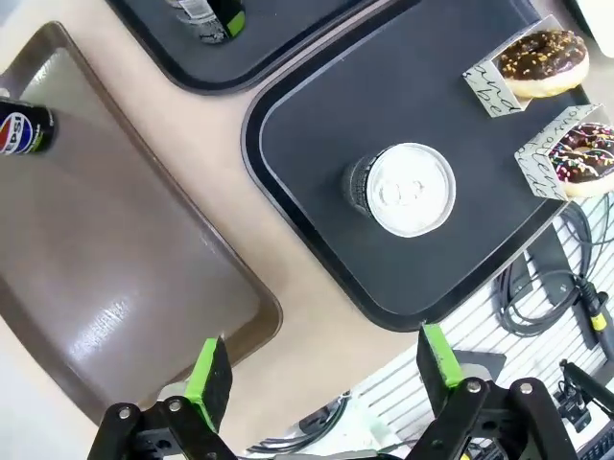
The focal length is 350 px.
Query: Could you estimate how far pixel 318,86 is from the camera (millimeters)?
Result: approximately 277 millimeters
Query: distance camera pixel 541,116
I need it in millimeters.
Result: approximately 295 millimeters
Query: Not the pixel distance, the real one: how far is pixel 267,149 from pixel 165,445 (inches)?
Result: approximately 9.7 inches
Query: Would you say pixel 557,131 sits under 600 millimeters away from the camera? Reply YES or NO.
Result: YES
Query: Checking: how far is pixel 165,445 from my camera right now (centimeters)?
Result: approximately 8.7 centimeters
